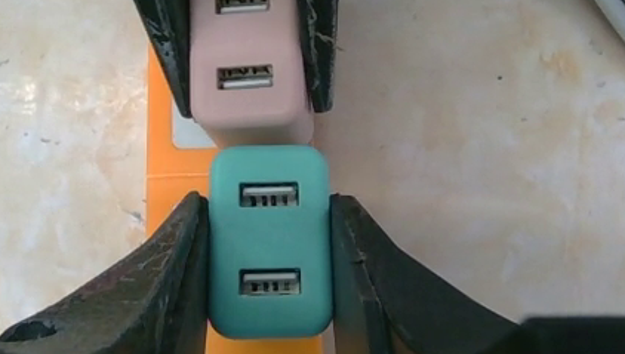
The camera is separated from pixel x=538, y=237 by 22.4 cm.
The depth at pixel x=132, y=179 is 22.0 cm.
Relative to the camera, pixel x=602, y=233 sits at a depth of 22.4 cm.
The depth at pixel x=516, y=347 is 4.1 cm.
The depth at pixel x=150, y=185 is 18.8 cm.
